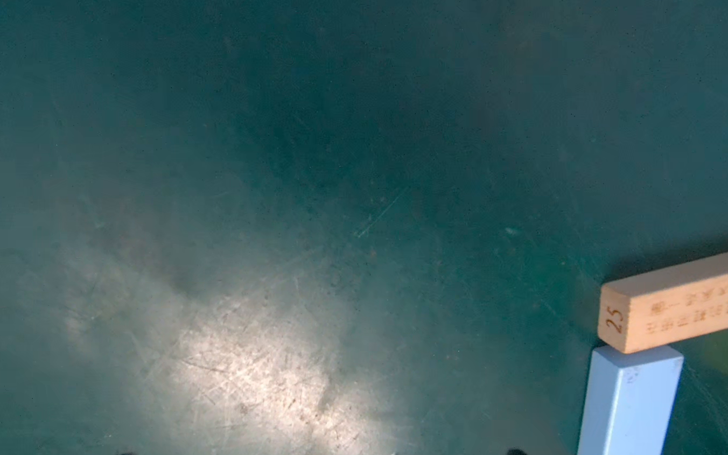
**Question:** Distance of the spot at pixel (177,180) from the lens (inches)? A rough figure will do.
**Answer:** 4

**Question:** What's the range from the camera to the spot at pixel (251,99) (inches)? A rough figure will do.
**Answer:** 4

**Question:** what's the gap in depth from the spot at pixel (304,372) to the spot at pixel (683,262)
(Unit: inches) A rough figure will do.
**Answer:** 1

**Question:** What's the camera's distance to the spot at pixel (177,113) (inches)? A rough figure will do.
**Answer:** 4

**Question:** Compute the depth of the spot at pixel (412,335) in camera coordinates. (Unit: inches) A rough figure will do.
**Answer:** 6

